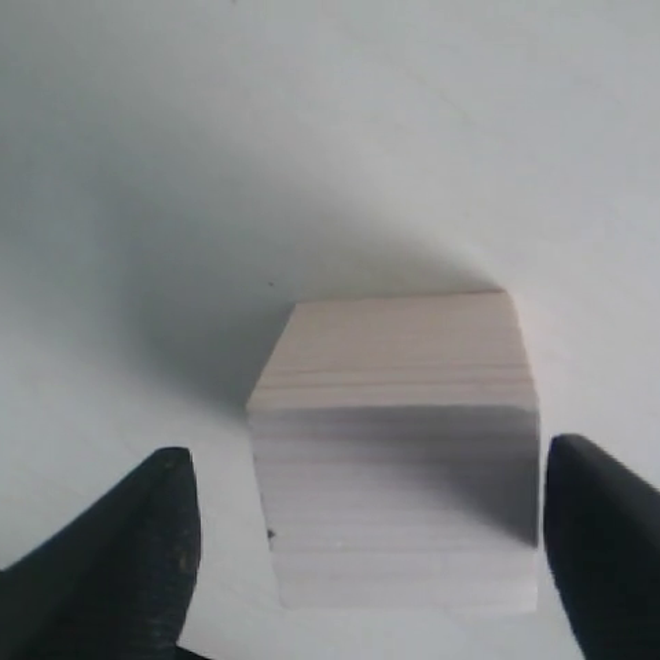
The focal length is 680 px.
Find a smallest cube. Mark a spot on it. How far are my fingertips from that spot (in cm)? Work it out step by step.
Where the fingertips would meet: at (368, 494), depth ≈ 12.0 cm
Smallest cube: at (393, 409), depth ≈ 10.7 cm
Forward = object depth - fingertip depth = 10.7 - 12.0 = -1.3 cm
Right of the fingertips ≈ 0.4 cm
Down from the fingertips ≈ -1.7 cm
Straight-line distance = √(forward² + right² + down²) = √((-1.3)² + 0.4² + (-1.7)²) = 2.2 cm
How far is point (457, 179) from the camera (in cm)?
14.4
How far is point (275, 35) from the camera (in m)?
0.14
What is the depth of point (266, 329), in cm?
16.3
